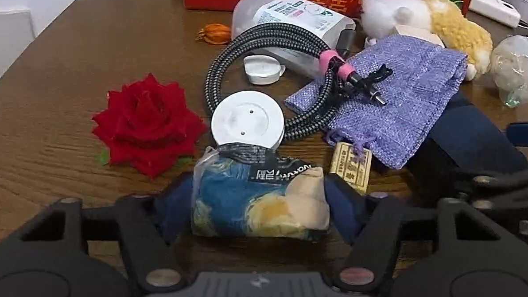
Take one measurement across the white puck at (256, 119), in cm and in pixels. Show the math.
Actual size ≈ 4.0 cm
Endpoints: (212, 115), (283, 122)
Apparent size = √((283 − 212)² + (122 − 115)²) = 71 px
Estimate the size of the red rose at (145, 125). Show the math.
Actual size ≈ 5.2 cm
Endpoints: (121, 86), (171, 167)
Apparent size = √((171 − 121)² + (167 − 86)²) = 95 px
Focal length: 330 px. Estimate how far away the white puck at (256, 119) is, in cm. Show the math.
Distance from the camera = focal length × actual size / apparent size = 330 × 4.0 / 71 = 18.6 cm
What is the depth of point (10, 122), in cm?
19.0
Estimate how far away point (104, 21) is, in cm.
31.4
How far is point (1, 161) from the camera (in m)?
0.162
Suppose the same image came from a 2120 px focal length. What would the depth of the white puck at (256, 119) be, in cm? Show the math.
Distance from the camera = focal length × actual size / apparent size = 2120 × 4.0 / 71 = 119.4 cm
